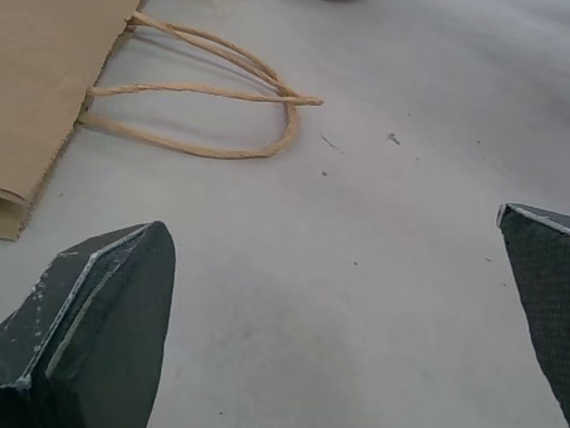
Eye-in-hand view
sensor-to-spot at (383, 103) distance: 0.25 meters
measured distance the spot at (240, 262) to the spot at (288, 311): 0.02 meters
the spot at (61, 223) / the spot at (383, 103) distance: 0.17 meters
dist the spot at (229, 366) to the spot at (141, 423): 0.07 meters
closer to camera (the spot at (141, 423) vs the spot at (391, 56)): the spot at (141, 423)
the spot at (288, 311) camera depth: 0.16 meters
